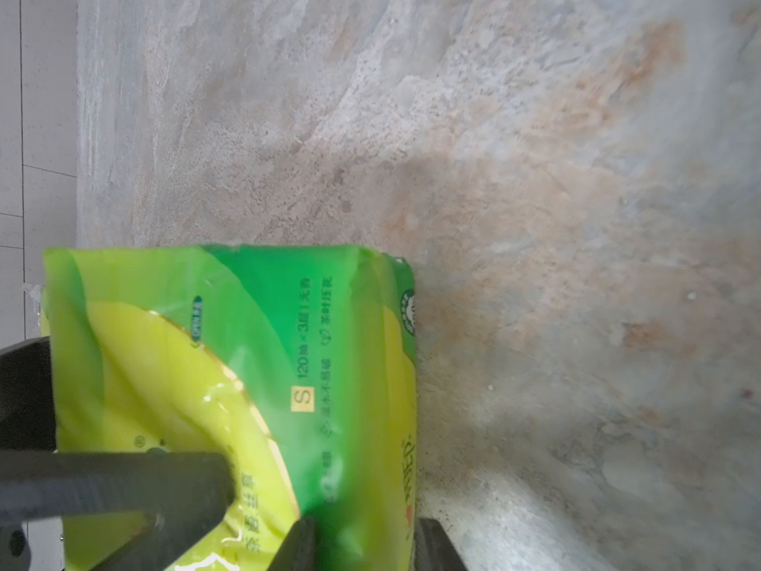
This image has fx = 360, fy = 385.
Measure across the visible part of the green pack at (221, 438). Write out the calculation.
True span ≈ 12.4 cm
Edges: (57, 438), (415, 438)
Span in pixels = 415 - 57 = 358 px
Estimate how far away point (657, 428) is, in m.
0.089
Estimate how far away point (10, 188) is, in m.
0.473
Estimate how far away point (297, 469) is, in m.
0.100
